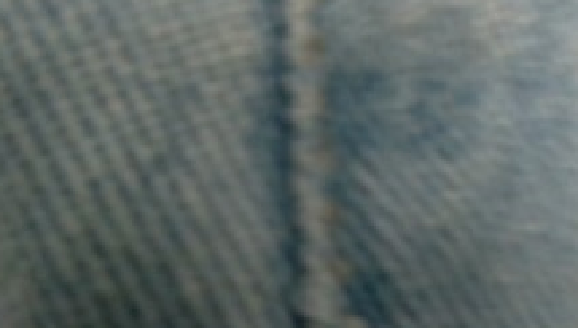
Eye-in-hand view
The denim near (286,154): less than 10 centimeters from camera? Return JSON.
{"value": true}
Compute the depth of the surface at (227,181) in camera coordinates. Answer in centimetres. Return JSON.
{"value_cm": 5.2}
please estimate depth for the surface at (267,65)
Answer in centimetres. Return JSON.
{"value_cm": 5.3}
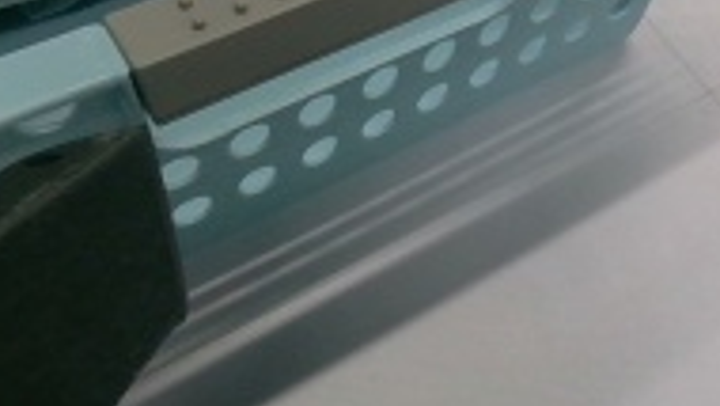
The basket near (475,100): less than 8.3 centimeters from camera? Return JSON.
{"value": false}
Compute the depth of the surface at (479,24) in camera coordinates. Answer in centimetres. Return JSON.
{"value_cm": 17.3}
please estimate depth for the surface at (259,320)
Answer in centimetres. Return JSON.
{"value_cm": 18.8}
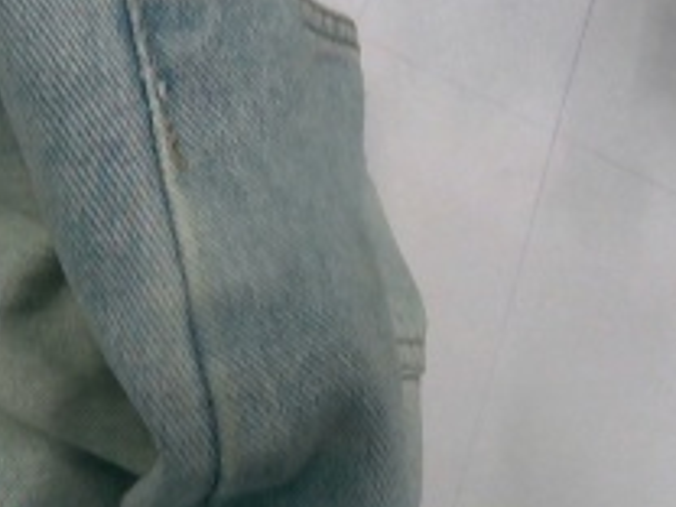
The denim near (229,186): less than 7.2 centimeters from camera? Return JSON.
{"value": false}
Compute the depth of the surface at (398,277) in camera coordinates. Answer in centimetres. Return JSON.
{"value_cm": 17.9}
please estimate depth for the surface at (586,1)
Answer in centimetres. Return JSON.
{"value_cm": 33.1}
